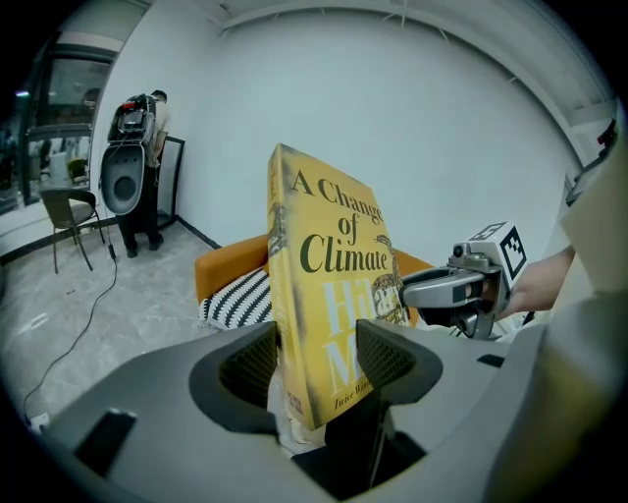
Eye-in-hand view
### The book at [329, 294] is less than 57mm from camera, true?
No.

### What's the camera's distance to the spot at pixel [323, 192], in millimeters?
Close to 147mm.

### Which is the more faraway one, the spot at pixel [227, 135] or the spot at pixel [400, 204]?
The spot at pixel [227, 135].

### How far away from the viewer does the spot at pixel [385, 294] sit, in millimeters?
152mm, roughly.

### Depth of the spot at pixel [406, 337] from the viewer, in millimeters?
73mm from the camera.

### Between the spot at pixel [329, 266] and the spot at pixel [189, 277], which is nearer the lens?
The closer one is the spot at pixel [329, 266].

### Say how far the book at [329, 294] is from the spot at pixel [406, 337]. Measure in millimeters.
Straight line: 67mm.

